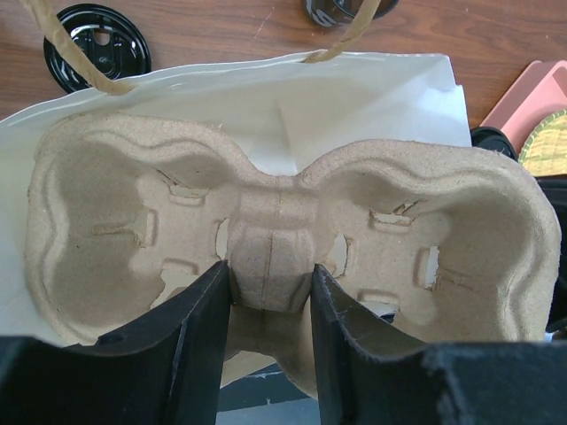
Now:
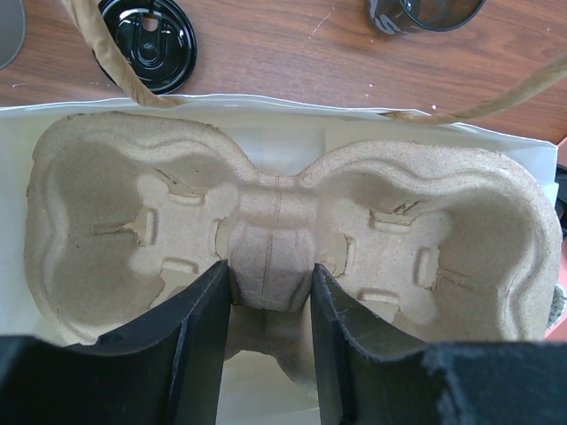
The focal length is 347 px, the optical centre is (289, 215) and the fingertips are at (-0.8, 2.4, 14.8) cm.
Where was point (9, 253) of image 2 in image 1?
[10, 253]
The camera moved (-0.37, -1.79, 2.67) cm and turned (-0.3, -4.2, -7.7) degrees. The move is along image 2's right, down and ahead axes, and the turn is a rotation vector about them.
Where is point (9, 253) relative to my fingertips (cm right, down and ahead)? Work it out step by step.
In image 1: (10, 253)
Lens distortion: small
Without the rotation = (10, 253) rotated by (0.3, 4.2, 7.7) degrees = (47, 215)
Parallax in x = 47 - 9 = 38 px
Pixels from centre = 47 - 289 = -242 px
Depth = (focal length * move right - pixels from centre * move ahead) / parallax = (347 * (-0.37) - (-242) * 2.67) / 38 = (-128.39 - (-646.14)) / 38 = 517.75 / 38 = 13.6 cm
Right of the camera = (x - centre x) * depth / focal length = (9 - 289) * 13.6 / 347 = -11.0 cm
Down from the camera = (y - centre y) * depth / focal length = (253 - 215) * 13.6 / 347 = 1.5 cm
Offset = (right, down, depth) - fingertips = (-11.0, 1.5, 13.6) - (-0.8, 2.4, 14.8) = (-10.2, -0.9, -1.2) cm
Would the fingertips close on that exact spot? no
